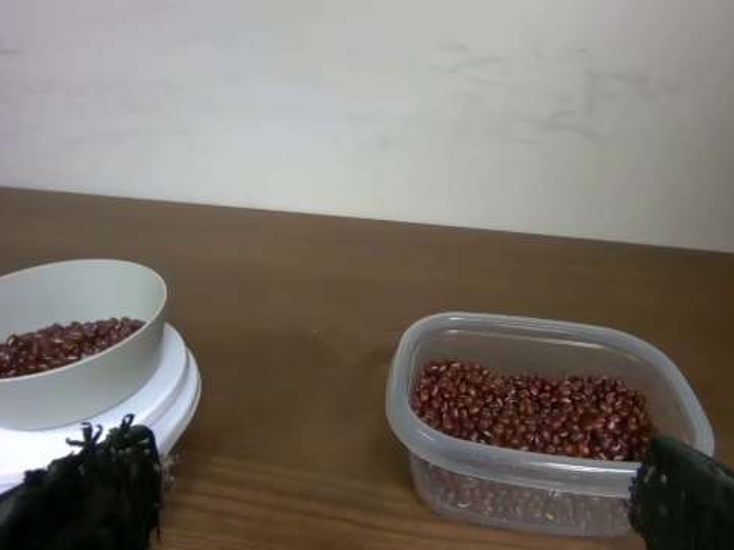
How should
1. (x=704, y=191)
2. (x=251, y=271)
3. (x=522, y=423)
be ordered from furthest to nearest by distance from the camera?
(x=704, y=191) → (x=251, y=271) → (x=522, y=423)

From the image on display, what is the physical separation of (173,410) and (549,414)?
0.22 m

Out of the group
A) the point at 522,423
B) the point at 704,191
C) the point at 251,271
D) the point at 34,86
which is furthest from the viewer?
the point at 34,86

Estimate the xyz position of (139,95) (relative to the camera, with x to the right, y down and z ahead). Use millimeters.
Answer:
(-271, -216, 615)

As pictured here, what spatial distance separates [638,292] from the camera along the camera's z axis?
19.18 inches

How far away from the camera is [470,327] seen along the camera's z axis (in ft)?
1.02

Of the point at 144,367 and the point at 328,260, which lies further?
the point at 328,260

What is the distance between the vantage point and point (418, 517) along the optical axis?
272 mm

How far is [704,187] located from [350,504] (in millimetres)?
537

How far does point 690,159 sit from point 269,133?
492mm

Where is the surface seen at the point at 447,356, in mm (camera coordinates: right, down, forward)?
(52, 52, 313)

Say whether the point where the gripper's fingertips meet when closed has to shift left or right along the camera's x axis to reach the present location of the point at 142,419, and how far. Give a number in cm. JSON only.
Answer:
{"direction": "left", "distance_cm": 13.2}

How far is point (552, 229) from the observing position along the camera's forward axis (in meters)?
0.60

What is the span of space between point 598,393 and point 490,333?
7.4cm

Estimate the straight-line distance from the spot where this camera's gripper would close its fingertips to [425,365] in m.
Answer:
0.21

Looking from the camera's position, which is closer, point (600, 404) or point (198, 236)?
point (600, 404)

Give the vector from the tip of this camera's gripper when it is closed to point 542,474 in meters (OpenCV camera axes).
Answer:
(0.070, 0.053, 0.118)

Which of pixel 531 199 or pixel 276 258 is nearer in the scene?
pixel 276 258

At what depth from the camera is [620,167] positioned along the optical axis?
0.56m

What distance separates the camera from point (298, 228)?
60.3 centimetres

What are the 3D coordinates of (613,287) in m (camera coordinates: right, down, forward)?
(0.256, 0.013, 0.496)

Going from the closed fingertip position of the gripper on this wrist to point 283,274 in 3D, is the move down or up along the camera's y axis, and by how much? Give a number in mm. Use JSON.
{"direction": "up", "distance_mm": 36}

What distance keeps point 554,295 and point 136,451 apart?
17.78 inches

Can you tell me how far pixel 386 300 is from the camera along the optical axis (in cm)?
46.8

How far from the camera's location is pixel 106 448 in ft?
0.28

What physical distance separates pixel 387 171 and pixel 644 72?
0.30 metres

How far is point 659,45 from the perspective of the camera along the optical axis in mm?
493
